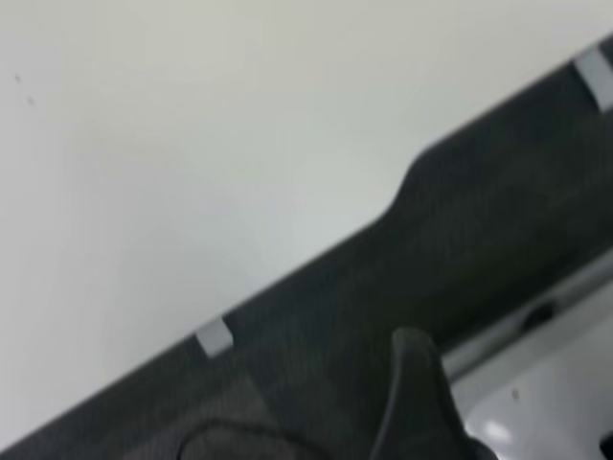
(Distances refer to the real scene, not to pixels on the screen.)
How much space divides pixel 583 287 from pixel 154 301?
1.036 m

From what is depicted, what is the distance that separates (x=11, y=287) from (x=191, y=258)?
0.437 ft

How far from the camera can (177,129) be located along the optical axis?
0.450 m

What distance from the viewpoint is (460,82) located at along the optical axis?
0.451m

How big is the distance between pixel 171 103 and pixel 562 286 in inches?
39.72

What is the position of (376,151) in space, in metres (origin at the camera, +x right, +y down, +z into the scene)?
(0.049, -0.065, 0.445)

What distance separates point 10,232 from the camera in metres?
0.442

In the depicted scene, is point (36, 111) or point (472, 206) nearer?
point (36, 111)

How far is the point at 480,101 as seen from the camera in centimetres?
44.9

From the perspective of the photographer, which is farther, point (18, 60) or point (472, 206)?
point (472, 206)

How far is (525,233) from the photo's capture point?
1.240 m

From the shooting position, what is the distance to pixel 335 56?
0.456 m

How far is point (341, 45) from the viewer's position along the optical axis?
17.98 inches

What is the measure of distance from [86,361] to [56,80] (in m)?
0.216

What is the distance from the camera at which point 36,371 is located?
0.428 meters

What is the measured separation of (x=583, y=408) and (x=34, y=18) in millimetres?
1175

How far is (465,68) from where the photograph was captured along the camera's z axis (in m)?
0.453

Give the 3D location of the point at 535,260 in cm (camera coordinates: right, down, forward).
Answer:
(46.5, 4.8, 123.2)

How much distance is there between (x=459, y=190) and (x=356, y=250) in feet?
0.835

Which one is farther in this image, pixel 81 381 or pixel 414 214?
pixel 414 214

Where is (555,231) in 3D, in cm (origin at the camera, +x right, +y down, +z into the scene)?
(50.6, -1.2, 123.6)
